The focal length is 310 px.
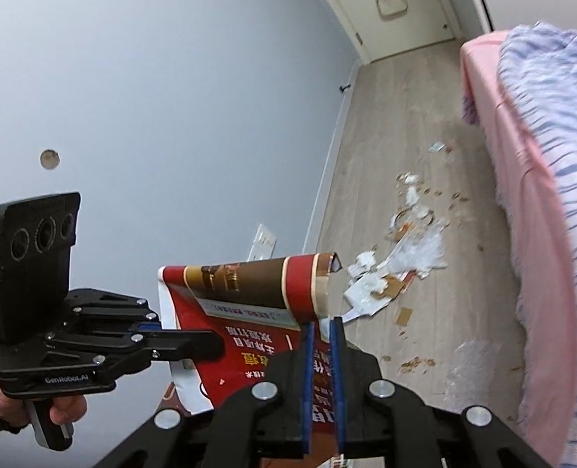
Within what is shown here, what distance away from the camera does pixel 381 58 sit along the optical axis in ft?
7.60

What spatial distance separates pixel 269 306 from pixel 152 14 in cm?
105.5

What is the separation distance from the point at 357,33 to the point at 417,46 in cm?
51.6

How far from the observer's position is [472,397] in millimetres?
620

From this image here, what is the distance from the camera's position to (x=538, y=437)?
0.31 metres

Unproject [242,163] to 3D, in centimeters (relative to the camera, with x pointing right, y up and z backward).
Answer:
(-15.6, 24.0, -102.6)

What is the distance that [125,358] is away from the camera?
0.14 m

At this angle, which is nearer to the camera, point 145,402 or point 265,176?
point 145,402

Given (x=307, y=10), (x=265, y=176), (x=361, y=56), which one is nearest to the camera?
(x=265, y=176)

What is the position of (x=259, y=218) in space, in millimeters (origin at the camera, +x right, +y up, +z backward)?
(-100, 52, -1053)

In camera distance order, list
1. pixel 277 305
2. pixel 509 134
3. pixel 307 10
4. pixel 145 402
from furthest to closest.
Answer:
pixel 307 10 > pixel 145 402 > pixel 509 134 > pixel 277 305

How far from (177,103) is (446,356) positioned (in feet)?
3.50

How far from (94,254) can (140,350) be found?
555mm

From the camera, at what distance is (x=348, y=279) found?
3.649 feet

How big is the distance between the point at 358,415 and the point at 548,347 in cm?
48.5

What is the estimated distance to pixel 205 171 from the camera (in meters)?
0.88

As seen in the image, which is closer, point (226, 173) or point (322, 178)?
point (226, 173)

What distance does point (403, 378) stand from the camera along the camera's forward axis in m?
0.77

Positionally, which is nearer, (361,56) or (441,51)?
(441,51)

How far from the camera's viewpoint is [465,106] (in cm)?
99.9

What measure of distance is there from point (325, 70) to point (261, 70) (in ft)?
2.48

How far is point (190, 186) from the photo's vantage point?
830 millimetres

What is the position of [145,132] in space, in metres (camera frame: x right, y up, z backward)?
(-0.379, 0.269, -0.725)
